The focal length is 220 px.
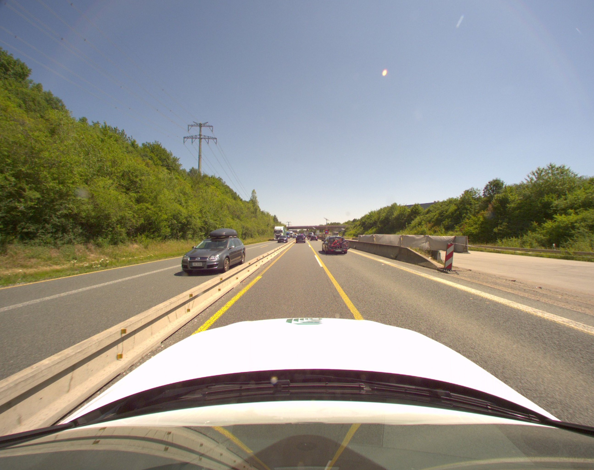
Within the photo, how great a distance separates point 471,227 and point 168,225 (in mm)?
45047

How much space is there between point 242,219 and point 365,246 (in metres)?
36.9

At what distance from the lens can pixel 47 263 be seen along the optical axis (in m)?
10.4

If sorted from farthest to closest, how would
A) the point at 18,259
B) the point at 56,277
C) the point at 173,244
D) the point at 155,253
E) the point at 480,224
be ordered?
the point at 480,224
the point at 173,244
the point at 155,253
the point at 18,259
the point at 56,277

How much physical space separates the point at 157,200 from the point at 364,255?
59.6ft

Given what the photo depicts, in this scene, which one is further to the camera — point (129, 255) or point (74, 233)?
point (129, 255)

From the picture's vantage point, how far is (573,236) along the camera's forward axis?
21981mm

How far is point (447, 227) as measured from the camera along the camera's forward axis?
47.6 meters

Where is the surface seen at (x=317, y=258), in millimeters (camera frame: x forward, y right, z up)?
(14544, 1092, -1566)

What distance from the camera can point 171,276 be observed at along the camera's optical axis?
27.9 feet

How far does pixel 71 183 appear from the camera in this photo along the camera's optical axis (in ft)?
40.6

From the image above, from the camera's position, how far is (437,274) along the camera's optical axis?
832cm

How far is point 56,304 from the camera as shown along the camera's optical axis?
16.5 feet

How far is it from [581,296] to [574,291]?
1.03 metres

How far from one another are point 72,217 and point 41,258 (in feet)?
10.6

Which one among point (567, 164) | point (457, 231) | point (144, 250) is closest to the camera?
point (144, 250)

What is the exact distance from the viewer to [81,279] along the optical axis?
8080 mm

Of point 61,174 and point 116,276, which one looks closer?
point 116,276

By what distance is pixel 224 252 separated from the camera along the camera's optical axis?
9895mm

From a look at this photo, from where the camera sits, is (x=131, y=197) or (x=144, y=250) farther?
(x=131, y=197)

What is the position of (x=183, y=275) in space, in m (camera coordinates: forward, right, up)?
(8.60, -4.56, -1.60)

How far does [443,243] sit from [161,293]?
1234 inches

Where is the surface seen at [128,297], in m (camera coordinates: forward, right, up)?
(5.58, -4.33, -1.58)
